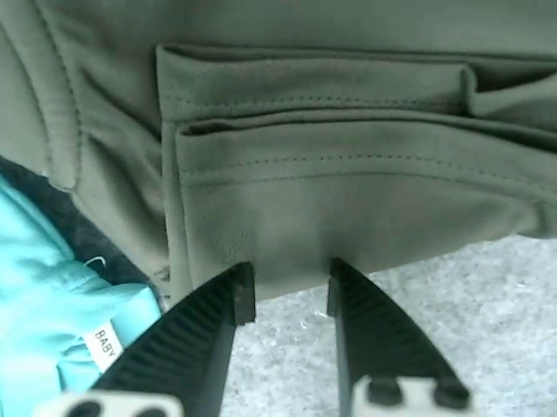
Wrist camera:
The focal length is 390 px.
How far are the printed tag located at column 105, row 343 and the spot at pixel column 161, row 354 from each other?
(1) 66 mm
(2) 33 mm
(1)
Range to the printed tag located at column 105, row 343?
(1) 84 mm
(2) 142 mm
(2)
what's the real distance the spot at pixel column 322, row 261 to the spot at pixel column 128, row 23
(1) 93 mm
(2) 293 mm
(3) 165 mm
(1)
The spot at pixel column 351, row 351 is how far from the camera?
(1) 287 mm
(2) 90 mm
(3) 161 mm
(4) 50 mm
(2)
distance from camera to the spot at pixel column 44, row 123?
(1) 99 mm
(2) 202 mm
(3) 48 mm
(1)
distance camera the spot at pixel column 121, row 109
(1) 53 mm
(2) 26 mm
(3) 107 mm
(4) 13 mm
(3)
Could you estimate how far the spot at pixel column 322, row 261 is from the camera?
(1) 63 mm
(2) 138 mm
(2)
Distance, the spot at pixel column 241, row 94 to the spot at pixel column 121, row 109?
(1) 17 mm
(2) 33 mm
(2)
